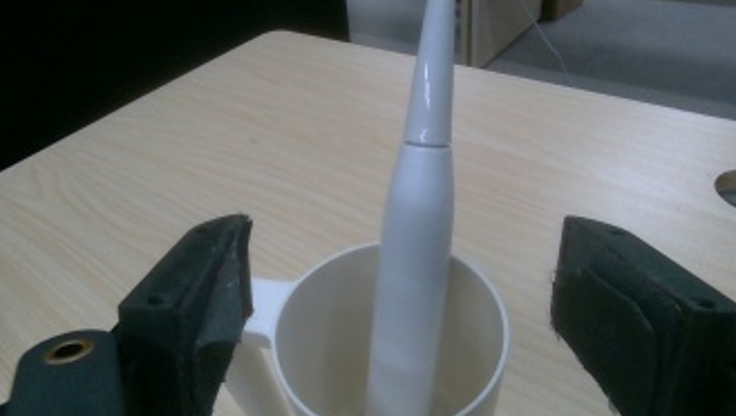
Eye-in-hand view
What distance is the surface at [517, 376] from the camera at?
Roughly 0.240 m.
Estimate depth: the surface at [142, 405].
Estimated at 0.067 m.
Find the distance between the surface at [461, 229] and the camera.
It's roughly 0.320 m from the lens.
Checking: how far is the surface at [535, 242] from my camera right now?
That's 0.305 m.
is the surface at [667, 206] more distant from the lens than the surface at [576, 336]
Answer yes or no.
Yes.
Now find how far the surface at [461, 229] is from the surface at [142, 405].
It's about 0.270 m.
